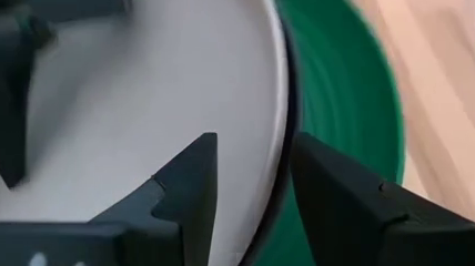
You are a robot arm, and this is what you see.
Input: which way to slide the top green plate at pixel 347,88 so it lines up with the gripper, left or right in the photo?
Output: left
Input: In the picture, would the top green plate at pixel 347,88 be moved right or left to get to the white plate at pixel 158,78?
Output: left
Input: Looking at this image, if the gripper moves 40 millimetres forward, will the fingertips stop short of the top green plate at pixel 347,88?
Output: yes
